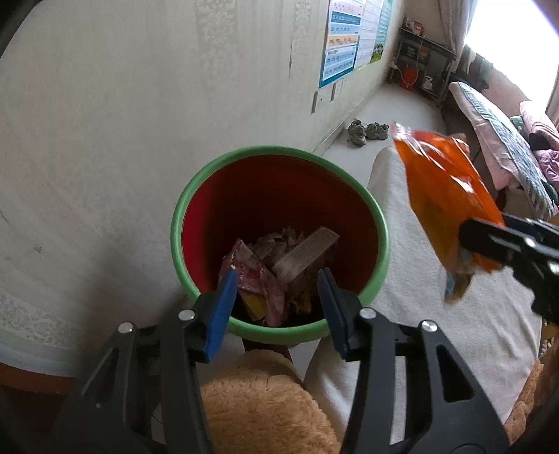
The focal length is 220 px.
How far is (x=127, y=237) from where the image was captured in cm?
28.6

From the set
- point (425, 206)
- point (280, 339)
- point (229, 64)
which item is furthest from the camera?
point (229, 64)

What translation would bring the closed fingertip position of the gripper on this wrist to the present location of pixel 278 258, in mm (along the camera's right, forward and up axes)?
(0, 200, -25)

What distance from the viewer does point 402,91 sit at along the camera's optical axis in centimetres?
168.1

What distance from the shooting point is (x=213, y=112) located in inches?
12.62

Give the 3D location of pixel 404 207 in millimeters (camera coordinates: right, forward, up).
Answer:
(183, 274, 18)

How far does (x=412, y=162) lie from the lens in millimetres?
102

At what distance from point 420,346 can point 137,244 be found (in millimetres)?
392

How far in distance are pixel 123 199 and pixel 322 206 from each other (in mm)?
301

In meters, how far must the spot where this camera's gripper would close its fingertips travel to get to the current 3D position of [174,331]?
0.078

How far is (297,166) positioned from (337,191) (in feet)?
0.224

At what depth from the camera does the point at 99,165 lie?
19.3cm

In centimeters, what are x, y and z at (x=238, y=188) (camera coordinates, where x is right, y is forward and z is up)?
(-6.1, 32.2, 4.8)

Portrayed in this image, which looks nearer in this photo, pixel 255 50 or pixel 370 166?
pixel 255 50

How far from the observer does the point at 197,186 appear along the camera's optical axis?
25.0 cm

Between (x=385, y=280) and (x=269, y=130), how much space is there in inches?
17.16

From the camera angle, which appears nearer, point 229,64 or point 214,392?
point 214,392

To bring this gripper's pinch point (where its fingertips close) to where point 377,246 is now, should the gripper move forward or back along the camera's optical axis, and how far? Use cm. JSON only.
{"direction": "forward", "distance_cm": 8.2}

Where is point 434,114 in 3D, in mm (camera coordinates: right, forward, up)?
(1514, 1483, 1023)

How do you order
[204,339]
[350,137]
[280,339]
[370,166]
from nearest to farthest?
[204,339] → [280,339] → [370,166] → [350,137]

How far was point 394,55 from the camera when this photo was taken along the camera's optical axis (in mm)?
1535

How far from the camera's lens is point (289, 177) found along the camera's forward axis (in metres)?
0.322

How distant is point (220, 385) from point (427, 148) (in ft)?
0.792

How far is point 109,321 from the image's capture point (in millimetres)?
298

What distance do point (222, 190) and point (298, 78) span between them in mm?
394

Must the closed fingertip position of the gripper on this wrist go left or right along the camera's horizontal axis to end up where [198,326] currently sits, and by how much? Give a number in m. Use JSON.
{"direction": "left", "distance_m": 0.030}

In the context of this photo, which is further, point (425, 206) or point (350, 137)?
point (350, 137)
